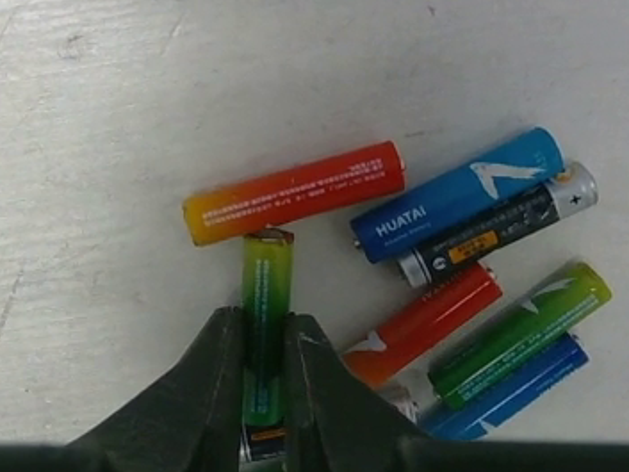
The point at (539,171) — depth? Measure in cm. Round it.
14 centimeters from the camera.

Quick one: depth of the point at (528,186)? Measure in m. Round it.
Roughly 0.14 meters.

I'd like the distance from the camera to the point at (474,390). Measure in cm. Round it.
The point at (474,390) sits about 16 centimeters away.

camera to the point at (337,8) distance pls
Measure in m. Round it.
0.13 meters or so.

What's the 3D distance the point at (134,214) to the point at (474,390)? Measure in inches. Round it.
Roughly 3 inches.

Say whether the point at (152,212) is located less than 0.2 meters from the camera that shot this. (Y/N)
Y.

